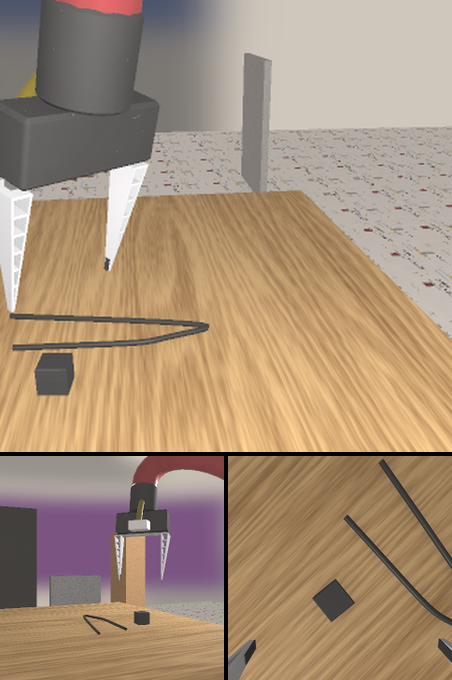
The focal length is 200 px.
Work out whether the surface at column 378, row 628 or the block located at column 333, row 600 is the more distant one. The surface at column 378, row 628.
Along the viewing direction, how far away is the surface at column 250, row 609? 22.8 centimetres.
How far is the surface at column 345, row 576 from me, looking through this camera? 23.3 centimetres.
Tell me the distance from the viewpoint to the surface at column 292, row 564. 23.2 centimetres.
